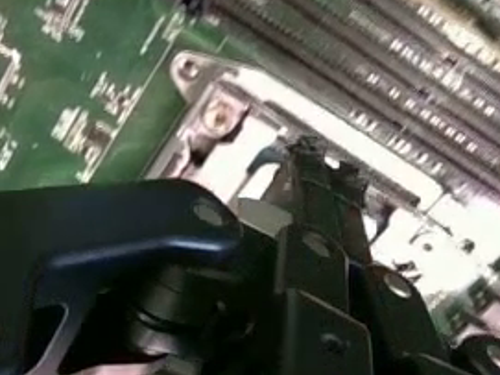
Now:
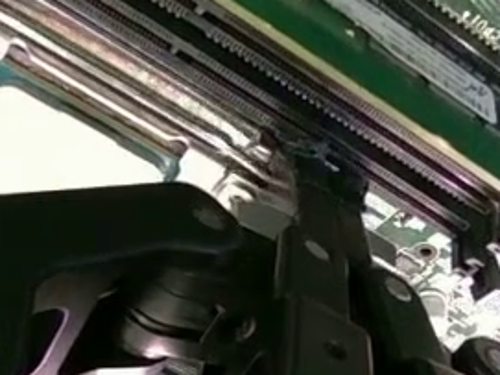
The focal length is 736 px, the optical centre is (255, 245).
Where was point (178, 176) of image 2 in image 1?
[386, 229]
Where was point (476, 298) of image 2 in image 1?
out of view
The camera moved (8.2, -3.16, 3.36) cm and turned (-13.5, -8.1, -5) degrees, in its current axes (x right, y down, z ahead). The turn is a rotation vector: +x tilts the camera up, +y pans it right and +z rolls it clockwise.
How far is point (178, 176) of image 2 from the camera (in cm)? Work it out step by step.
Match in image 1: (386, 229)
Lens distortion: small
Without the rotation = (386, 229) rotated by (13.5, 8.1, 5) degrees = (512, 65)
Shift in x = 512 - 178 = 334 px
Pixels from centre = 512 - 255 = 257 px
Depth = (focal length * move right - pixels from centre * move ahead) / shift = (736 * 8.2 - 257 * 3.36) / 334 = (6035.2 - 863.52) / 334 = 5171.68 / 334 = 15.5 cm
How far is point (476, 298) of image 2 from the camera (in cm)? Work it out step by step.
Match in image 1: out of view, so can't triangulate
Depth by eye ≈ 14.8 cm
